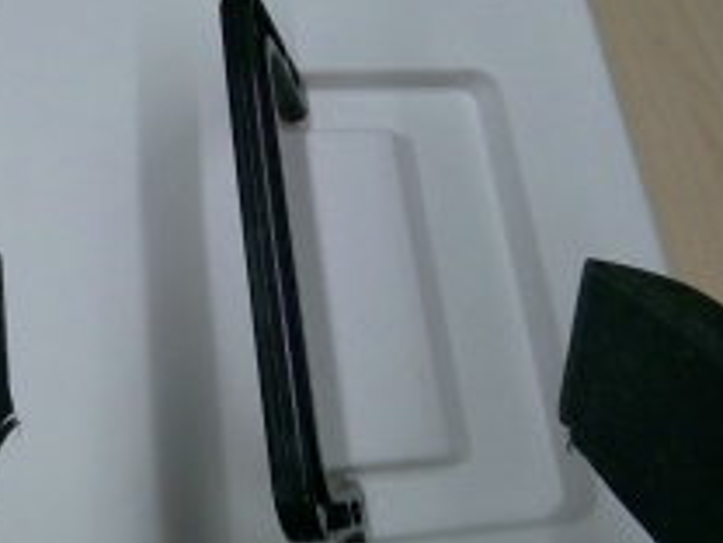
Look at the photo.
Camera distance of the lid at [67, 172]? I'd say 165 millimeters.
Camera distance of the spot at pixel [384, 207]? I'd say 187 millimeters.
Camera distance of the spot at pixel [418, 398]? I'd say 175 millimeters.
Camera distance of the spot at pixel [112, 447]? I'd say 150 millimeters.
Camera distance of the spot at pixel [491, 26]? I'd say 212 millimeters.
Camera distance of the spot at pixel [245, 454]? I'd say 157 millimeters.
